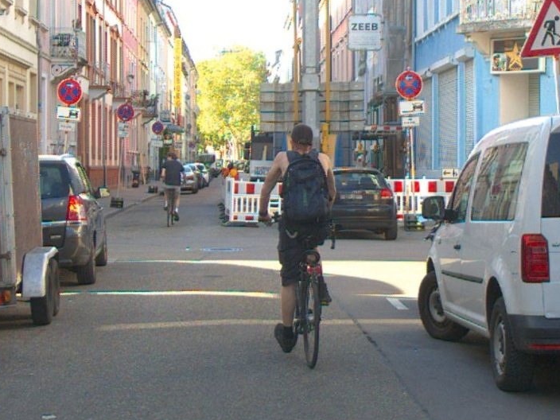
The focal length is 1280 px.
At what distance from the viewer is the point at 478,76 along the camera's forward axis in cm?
3088

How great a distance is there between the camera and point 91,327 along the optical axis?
11.9 m

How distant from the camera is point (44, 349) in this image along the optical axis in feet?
35.0

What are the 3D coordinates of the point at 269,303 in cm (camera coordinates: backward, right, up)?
(-1376, -12, -95)

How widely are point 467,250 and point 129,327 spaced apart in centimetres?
347

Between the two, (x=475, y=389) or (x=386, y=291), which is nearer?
(x=475, y=389)

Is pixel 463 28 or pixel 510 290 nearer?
pixel 510 290

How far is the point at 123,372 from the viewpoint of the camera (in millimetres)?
9371

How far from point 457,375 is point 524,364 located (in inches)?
32.8

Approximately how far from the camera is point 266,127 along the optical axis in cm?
3942

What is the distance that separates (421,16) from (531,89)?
35.5ft

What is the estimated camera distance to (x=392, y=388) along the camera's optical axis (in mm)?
8782

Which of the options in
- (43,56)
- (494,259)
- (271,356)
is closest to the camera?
(494,259)

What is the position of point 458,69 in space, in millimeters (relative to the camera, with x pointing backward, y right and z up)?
(-33392, 4647, 3487)

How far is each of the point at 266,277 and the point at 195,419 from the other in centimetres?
947

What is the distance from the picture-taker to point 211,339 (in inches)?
433

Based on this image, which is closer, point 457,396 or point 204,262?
point 457,396

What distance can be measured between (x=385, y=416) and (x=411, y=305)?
6.19 m

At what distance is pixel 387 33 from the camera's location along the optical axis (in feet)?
135

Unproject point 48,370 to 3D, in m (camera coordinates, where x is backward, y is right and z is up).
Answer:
(-9.53, -1.72, -1.13)

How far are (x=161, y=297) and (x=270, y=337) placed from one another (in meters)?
3.65

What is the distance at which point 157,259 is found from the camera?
1984 cm

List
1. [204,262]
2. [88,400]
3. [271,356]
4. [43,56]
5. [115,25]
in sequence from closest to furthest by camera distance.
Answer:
[88,400]
[271,356]
[204,262]
[43,56]
[115,25]
